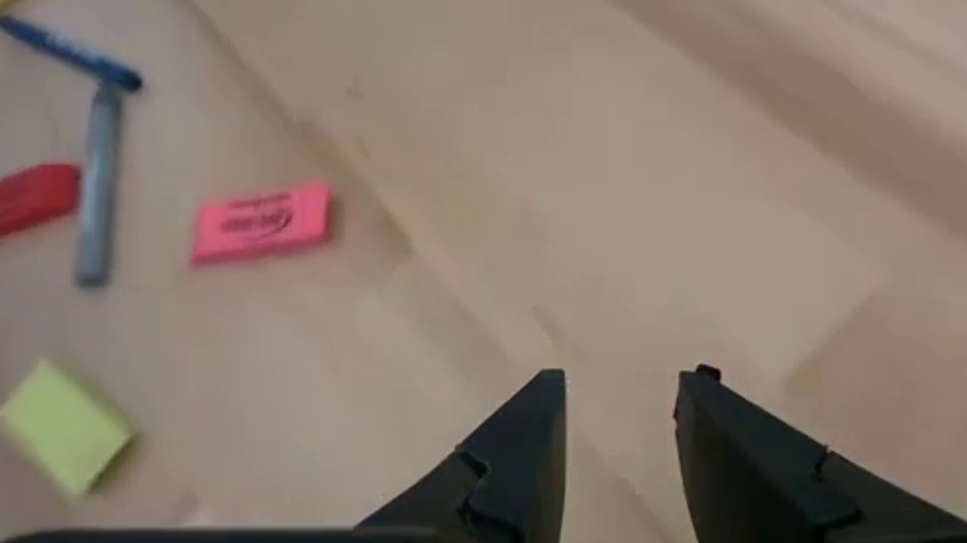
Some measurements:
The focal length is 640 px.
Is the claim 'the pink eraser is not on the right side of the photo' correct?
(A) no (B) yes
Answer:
B
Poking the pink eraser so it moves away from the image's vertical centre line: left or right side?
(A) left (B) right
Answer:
B
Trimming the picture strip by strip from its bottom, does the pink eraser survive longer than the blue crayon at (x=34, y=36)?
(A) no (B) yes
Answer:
A
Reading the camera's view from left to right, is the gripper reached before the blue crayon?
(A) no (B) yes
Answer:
A
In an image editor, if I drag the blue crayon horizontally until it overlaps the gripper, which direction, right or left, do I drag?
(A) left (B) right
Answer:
B
